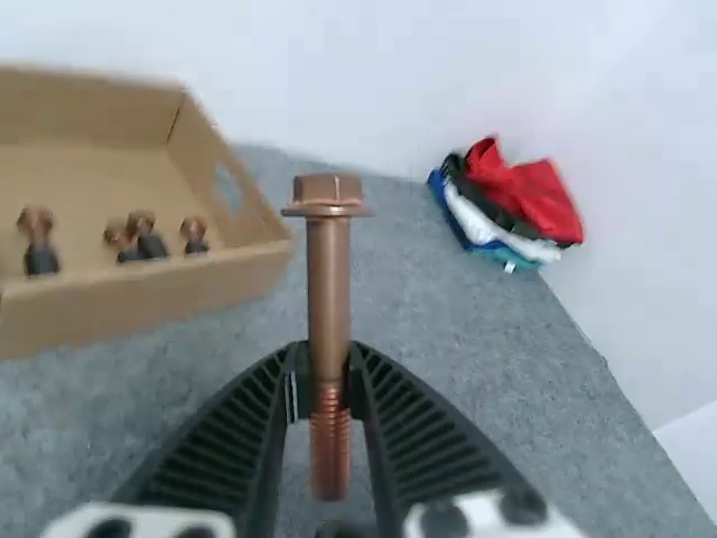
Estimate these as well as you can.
> From where this photo was taken, how far away is the spot at (383,34)?
[A] 29.1 centimeters
[B] 51.3 centimeters
B
> From where this photo was taken, how far away is the spot at (702,119)?
[A] 57.7 centimeters
[B] 37.4 centimeters
A
> From where this photo was taken, how far away is the spot at (18,458)?
[A] 25.2 centimeters
[B] 54.4 centimeters
[C] 79.8 centimeters
[D] 37.1 centimeters
A
> From where this photo was taken, how far away is the bolt seen at (327,291)?
[A] 17.4 centimeters
[B] 7.8 centimeters
[C] 11.7 centimeters
[D] 25.9 centimeters
C
> From where this photo was taken, how far away is the tabletop seen at (448,325)?
[A] 53.4 centimeters
[B] 77.8 centimeters
A
